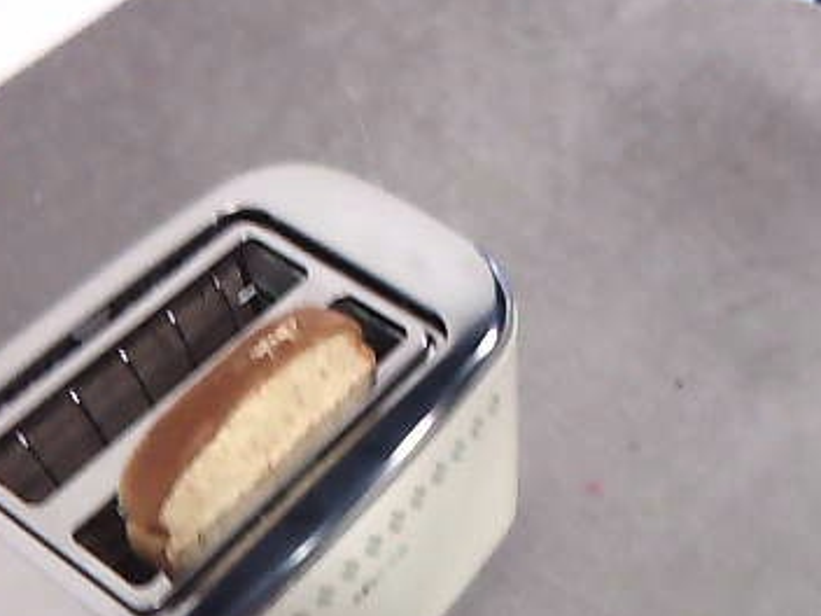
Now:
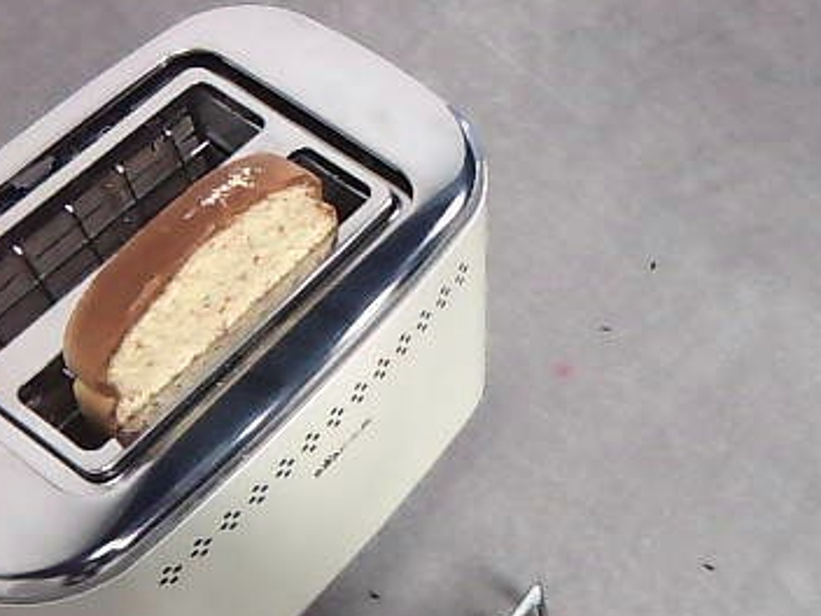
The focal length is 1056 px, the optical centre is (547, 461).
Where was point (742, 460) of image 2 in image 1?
[773, 575]
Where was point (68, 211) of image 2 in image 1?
[123, 359]
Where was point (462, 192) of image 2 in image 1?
[494, 328]
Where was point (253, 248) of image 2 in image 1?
[297, 393]
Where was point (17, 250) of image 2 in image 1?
[74, 397]
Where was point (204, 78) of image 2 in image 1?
[252, 233]
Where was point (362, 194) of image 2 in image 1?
[399, 335]
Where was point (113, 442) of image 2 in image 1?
[162, 578]
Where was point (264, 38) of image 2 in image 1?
[307, 194]
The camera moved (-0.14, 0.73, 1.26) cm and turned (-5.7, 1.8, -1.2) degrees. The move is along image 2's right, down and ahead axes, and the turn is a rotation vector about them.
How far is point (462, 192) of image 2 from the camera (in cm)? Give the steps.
Same point in image 1: (494, 328)
Lens distortion: small
With the camera's turn undone = (494, 328) rotated by (5.7, -1.8, 1.2) degrees = (463, 218)
Parallax in y = 218 - 192 = 26 px
Pixels from centre = 218 - 461 = -243 px
Depth = (focal length * move down - pixels from centre * move ahead) / parallax = (1056 * 0.73 - (-243) * 1.26) / 26 = (770.88 - (-306.18)) / 26 = 1077.06 / 26 = 41.4 cm
